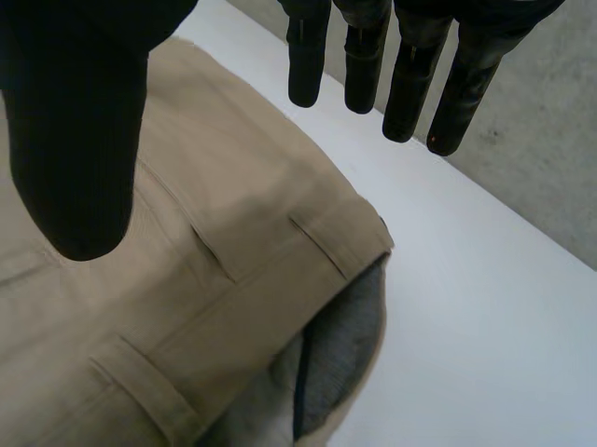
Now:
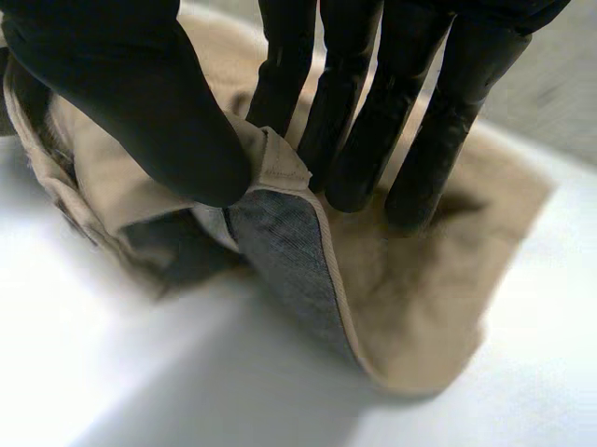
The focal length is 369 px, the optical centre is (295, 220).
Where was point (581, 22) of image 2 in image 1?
[532, 74]
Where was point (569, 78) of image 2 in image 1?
[514, 126]
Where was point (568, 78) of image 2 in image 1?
[513, 126]
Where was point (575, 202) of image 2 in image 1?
[473, 259]
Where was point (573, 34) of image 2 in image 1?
[524, 84]
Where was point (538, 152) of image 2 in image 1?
[472, 193]
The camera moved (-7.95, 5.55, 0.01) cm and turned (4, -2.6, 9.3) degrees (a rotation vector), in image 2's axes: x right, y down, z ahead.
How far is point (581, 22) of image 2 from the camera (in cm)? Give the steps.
In image 1: (532, 74)
Lens distortion: small
Corrected for the turn = (532, 74) rotated by (-4, 2.6, -9.3) degrees = (524, 62)
Parallax in x = 524 - 581 = -57 px
Pixels from centre = 524 - 295 = 229 px
Depth = (focal length * move right - pixels from centre * move ahead) / parallax = (369 * (-7.95) - 229 * 0.01) / (-57) = (-2933.55 - 2.29) / (-57) = -2935.84 / (-57) = 51.5 cm
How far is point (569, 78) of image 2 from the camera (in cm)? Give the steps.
In image 1: (514, 126)
Lens distortion: small
Corrected for the turn = (514, 126) rotated by (-4, 2.6, -9.3) degrees = (516, 115)
Parallax in x = 516 - 569 = -53 px
Pixels from centre = 516 - 295 = 221 px
Depth = (focal length * move right - pixels from centre * move ahead) / parallax = (369 * (-7.95) - 221 * 0.01) / (-53) = (-2933.55 - 2.21) / (-53) = -2935.76 / (-53) = 55.4 cm
